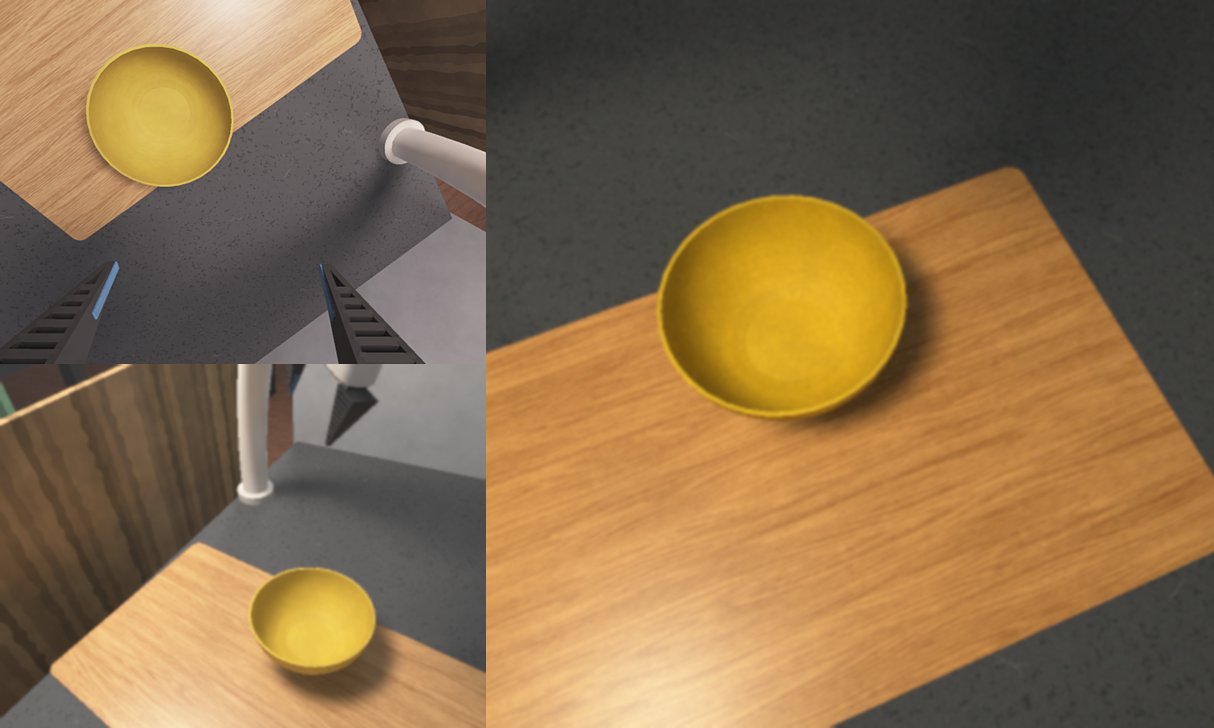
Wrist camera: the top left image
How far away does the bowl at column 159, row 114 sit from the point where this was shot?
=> 457 millimetres.
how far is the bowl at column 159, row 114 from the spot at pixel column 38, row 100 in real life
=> 168 millimetres.
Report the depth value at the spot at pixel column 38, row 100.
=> 417 millimetres.
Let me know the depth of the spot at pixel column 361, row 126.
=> 552 millimetres.
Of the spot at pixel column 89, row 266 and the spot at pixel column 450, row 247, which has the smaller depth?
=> The spot at pixel column 89, row 266.
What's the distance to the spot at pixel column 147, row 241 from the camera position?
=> 546 millimetres.
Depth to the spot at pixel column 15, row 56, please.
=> 391 millimetres.
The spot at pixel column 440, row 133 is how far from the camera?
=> 793 millimetres.
